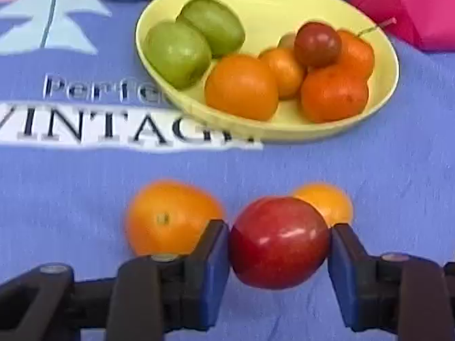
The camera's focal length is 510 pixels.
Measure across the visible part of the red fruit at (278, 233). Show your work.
Physical size ≈ 2.8 cm
Edges: (278, 196), (278, 290)
Size in the image = 290 - 196 = 94 px
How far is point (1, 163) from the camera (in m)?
0.23
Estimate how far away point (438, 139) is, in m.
0.33
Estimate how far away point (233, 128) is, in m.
0.29
